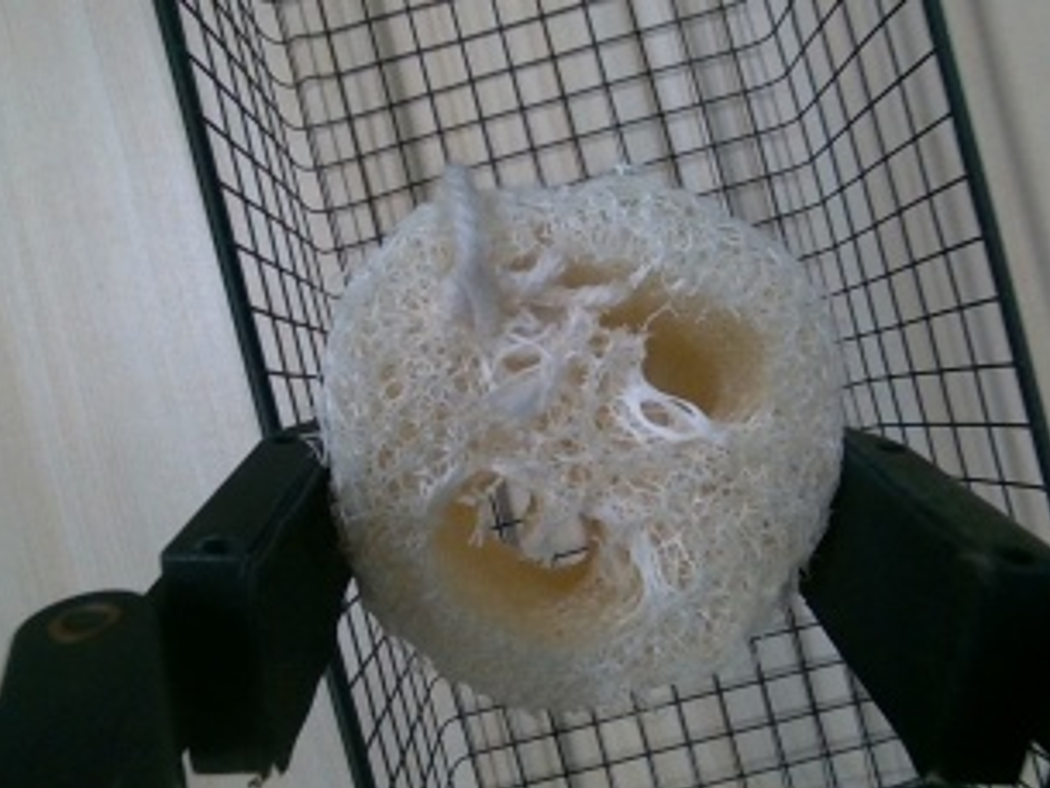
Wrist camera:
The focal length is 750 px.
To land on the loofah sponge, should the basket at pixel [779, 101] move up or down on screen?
Down.
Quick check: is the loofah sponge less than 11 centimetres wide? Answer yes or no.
Yes.
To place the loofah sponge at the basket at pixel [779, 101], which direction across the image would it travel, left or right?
Right.
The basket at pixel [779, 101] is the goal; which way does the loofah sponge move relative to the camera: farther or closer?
Farther.
